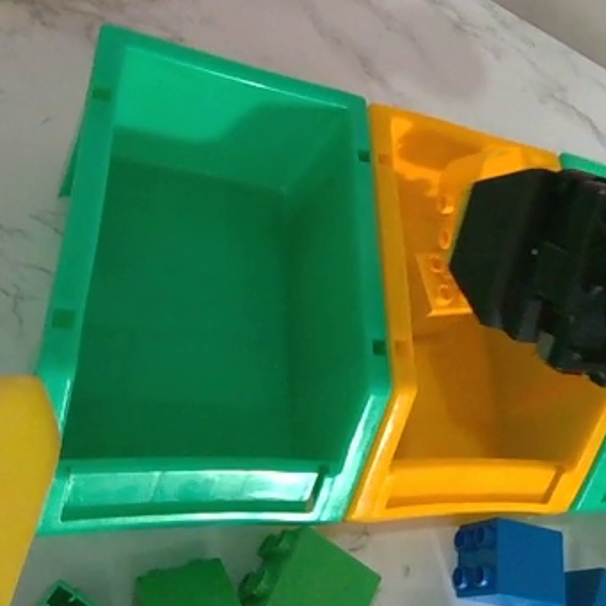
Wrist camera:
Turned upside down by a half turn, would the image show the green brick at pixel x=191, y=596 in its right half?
yes
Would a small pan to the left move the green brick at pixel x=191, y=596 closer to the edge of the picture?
no
